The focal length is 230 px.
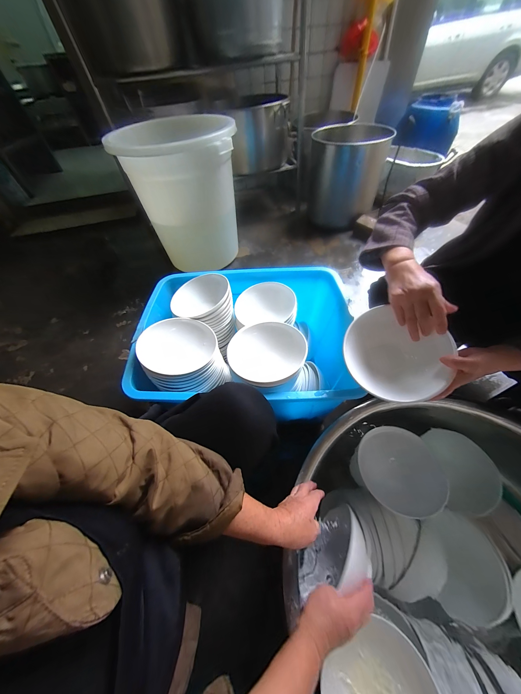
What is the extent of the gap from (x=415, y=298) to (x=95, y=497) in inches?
21.27

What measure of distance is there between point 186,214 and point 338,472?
117.1cm

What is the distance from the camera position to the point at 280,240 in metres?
1.419

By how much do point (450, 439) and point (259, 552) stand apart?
60.0 centimetres

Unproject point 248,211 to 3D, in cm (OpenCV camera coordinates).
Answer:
(-9.5, -105.2, 174.2)

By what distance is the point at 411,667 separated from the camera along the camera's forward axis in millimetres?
357

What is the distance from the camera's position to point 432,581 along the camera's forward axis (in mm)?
450

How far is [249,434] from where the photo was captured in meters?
0.399

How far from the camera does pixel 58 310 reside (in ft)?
4.756

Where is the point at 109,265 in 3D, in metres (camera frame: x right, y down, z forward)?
(-1.049, -0.567, 1.563)

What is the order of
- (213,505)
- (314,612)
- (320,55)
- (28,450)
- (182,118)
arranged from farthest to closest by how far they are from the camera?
1. (320,55)
2. (182,118)
3. (314,612)
4. (213,505)
5. (28,450)

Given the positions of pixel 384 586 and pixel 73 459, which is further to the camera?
pixel 384 586

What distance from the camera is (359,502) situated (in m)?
0.528

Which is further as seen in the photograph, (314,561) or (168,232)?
(168,232)

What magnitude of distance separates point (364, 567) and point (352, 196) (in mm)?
1656

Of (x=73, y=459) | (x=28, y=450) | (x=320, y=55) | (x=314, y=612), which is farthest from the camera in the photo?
(x=320, y=55)

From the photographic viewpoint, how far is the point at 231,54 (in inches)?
41.87

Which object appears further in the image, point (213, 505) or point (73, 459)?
point (213, 505)

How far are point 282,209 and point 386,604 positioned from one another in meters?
2.008

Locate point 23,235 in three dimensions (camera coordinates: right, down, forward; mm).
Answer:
(-1669, -787, 1588)

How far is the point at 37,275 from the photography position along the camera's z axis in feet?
5.104

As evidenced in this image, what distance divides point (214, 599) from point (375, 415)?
0.608m

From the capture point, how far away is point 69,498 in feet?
0.657
